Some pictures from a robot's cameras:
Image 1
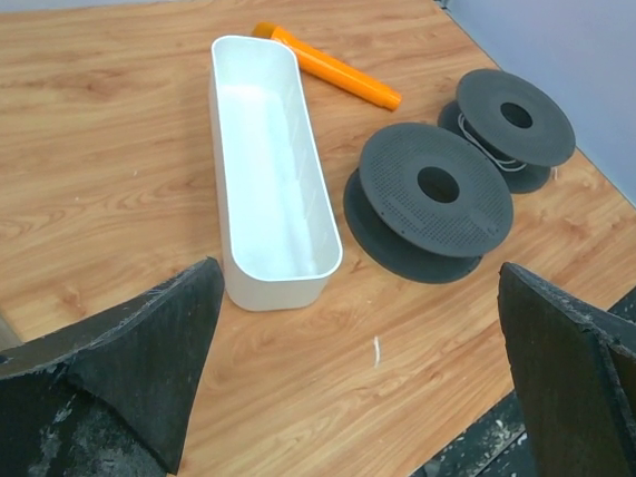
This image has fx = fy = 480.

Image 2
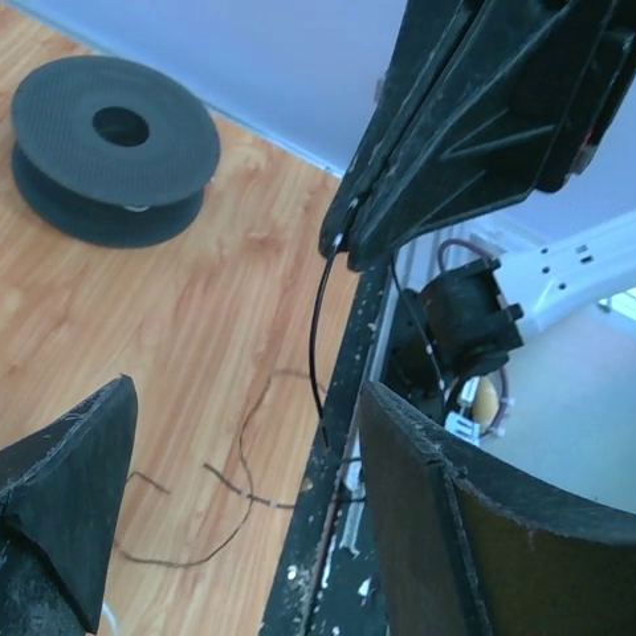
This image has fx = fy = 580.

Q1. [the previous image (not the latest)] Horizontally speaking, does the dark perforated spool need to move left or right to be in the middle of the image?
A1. Left.

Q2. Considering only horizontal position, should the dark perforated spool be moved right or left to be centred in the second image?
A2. Right.

